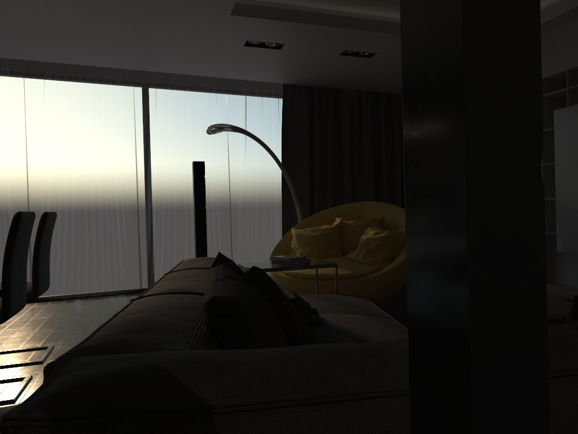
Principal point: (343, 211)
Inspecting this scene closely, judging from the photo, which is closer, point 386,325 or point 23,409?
point 23,409

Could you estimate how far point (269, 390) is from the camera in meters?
0.74

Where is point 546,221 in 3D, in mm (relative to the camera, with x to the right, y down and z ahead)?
(1908, 91, 4667)

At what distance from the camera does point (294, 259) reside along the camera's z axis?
342cm

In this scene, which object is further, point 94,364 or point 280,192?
point 280,192

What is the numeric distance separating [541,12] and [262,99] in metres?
3.61

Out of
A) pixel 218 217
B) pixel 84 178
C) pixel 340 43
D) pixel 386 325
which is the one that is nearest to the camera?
pixel 386 325

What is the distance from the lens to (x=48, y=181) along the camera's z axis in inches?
214

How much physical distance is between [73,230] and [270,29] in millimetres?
3243

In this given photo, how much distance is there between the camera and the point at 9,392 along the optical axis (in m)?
2.66

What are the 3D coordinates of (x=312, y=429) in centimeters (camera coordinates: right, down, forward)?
(-4, 31, 72)

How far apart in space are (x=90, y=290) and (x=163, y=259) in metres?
0.86

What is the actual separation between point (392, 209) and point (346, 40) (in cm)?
170

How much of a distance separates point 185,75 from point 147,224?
1.89 meters

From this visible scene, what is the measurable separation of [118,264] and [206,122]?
6.61 feet

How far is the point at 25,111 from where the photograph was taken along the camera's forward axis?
5.37 m

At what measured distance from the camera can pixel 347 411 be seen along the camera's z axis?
0.73 metres

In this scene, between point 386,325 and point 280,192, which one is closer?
point 386,325

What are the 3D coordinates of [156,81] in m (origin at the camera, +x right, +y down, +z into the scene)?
(-2.24, -1.56, 5.94)

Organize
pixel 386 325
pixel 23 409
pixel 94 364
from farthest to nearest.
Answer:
pixel 386 325 → pixel 94 364 → pixel 23 409

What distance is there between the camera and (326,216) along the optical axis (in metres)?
5.38

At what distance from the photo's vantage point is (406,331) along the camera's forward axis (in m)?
2.17

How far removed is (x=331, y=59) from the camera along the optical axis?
5199mm
